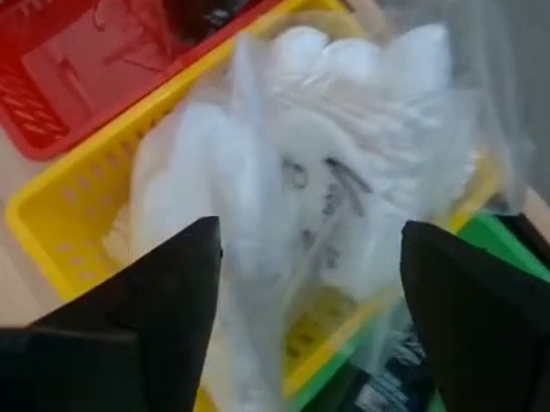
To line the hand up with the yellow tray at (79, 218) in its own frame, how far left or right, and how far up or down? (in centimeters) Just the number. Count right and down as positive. [-8.5, 3.3]
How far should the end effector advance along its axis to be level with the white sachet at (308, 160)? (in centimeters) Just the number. 4.3
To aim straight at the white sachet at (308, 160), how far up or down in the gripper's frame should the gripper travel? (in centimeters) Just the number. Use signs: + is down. -0.2
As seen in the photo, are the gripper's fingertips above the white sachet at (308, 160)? no
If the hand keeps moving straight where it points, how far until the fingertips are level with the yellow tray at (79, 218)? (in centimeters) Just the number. 6.9
